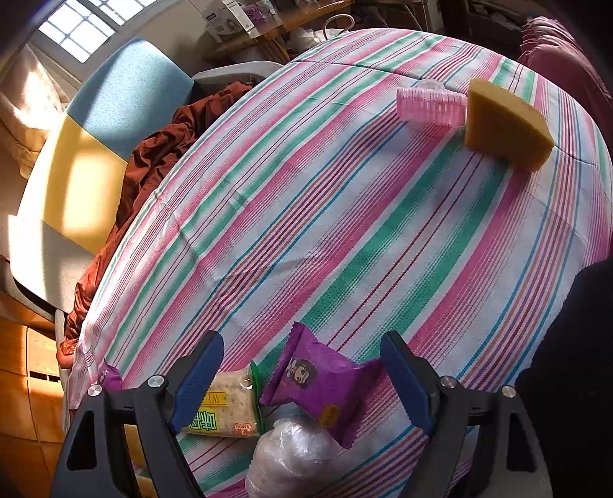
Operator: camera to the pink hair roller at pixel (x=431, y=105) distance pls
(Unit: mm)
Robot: 140
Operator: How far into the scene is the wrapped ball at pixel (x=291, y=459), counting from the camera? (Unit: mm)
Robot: 97
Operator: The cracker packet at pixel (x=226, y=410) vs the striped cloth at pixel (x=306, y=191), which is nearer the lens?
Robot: cracker packet
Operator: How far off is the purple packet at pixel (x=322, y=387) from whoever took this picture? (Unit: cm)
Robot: 11.1
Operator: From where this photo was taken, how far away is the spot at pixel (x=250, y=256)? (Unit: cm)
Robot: 19.4
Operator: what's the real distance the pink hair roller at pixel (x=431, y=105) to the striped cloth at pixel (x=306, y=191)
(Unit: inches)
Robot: 5.4
